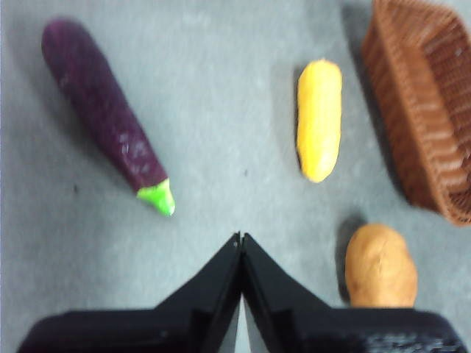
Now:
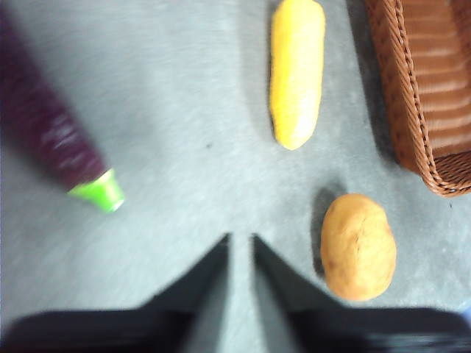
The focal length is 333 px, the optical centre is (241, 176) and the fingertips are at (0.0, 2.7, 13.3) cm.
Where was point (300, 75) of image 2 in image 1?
[322, 120]
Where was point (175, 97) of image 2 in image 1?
[220, 133]
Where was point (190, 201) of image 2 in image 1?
[229, 216]
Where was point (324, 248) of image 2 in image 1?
[349, 271]
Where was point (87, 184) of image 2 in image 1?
[152, 188]
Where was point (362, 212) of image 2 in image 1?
[382, 237]
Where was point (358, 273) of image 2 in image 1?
[381, 291]
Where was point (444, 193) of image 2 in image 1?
[457, 222]
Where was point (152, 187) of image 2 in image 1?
[199, 201]
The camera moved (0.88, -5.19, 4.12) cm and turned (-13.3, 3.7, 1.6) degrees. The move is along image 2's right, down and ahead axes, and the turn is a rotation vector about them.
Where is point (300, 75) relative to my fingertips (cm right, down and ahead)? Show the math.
Same point in image 1: (322, 120)
Lens distortion: small
Without the rotation = (322, 120) rotated by (13.3, -3.7, -1.6) degrees = (302, 35)
Disparity in y = 35 - 75 = -40 px
Pixels from centre = 35 - 176 = -141 px
Depth = (focal length * move down - pixels from centre * move ahead) / disparity = (333 * (-5.19) - (-141) * 4.12) / (-40) = (-1728.27 - (-580.92)) / (-40) = -1147.35 / (-40) = 28.7 cm
Right of the camera = (x - centre x) * depth / focal length = (300 - 241) * 28.7 / 333 = 5.1 cm
Down from the camera = (y - centre y) * depth / focal length = (75 - 176) * 28.7 / 333 = -8.7 cm
From the fingertips = (right, down, depth) - fingertips = (5.1, -8.7, 28.7) - (0.0, 2.7, 13.3) = (5.1, -11.4, 15.4) cm
Is that point where the fingertips would close? no
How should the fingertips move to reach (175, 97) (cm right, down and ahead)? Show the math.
Same point in image 1: (220, 133)
Lens distortion: small
Without the rotation = (220, 133) rotated by (13.3, -3.7, -1.6) degrees = (194, 51)
Disparity in y = 51 - 97 = -46 px
Pixels from centre = 51 - 176 = -125 px
Depth = (focal length * move down - pixels from centre * move ahead) / disparity = (333 * (-5.19) - (-125) * 4.12) / (-46) = (-1728.27 - (-515)) / (-46) = -1213.27 / (-46) = 26.4 cm
Right of the camera = (x - centre x) * depth / focal length = (175 - 241) * 26.4 / 333 = -5.2 cm
Down from the camera = (y - centre y) * depth / focal length = (97 - 176) * 26.4 / 333 = -6.3 cm
From the fingertips = (right, down, depth) - fingertips = (-5.2, -6.3, 26.4) - (0.0, 2.7, 13.3) = (-5.2, -9.0, 13.1) cm
Is that point where the fingertips would close? no
